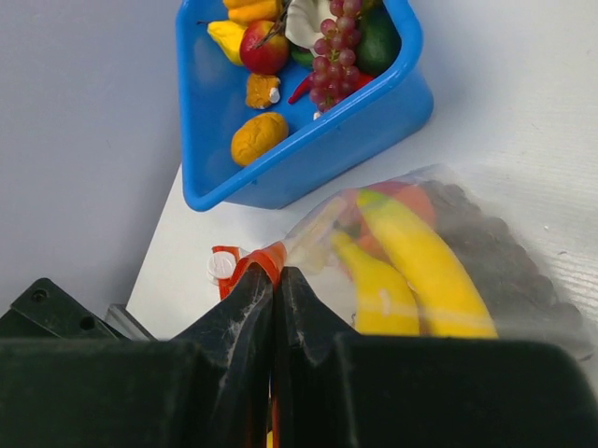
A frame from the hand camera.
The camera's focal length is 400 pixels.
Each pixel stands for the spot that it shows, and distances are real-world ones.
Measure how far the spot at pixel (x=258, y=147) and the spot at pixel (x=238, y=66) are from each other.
225 millimetres

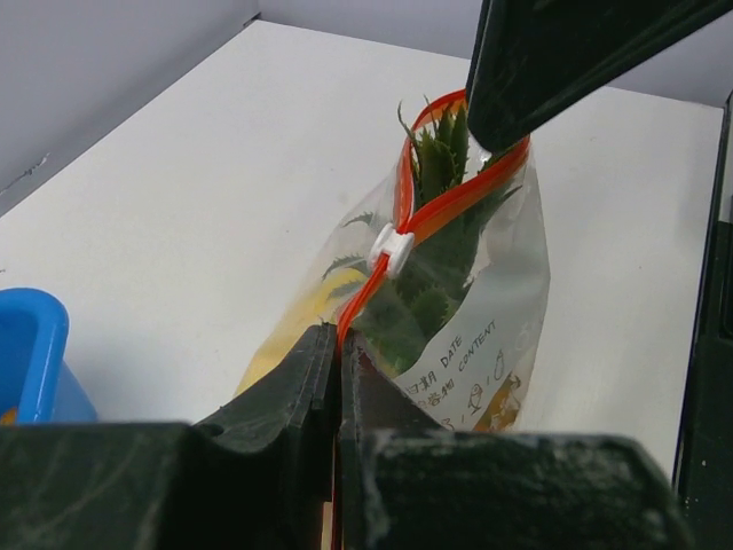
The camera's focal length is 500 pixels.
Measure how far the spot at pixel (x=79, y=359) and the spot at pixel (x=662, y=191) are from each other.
599 millimetres

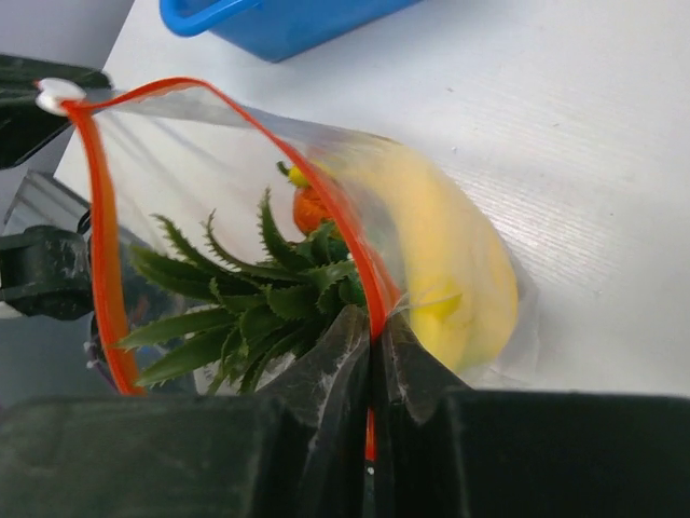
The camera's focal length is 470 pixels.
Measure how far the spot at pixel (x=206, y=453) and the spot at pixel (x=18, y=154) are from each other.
265 millimetres

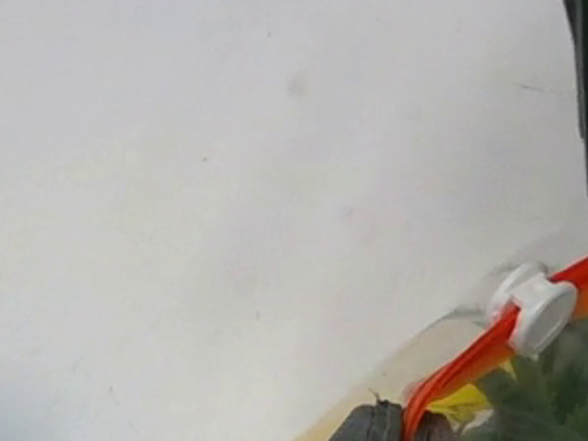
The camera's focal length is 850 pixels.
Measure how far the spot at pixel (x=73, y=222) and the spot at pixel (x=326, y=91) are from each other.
166 millimetres

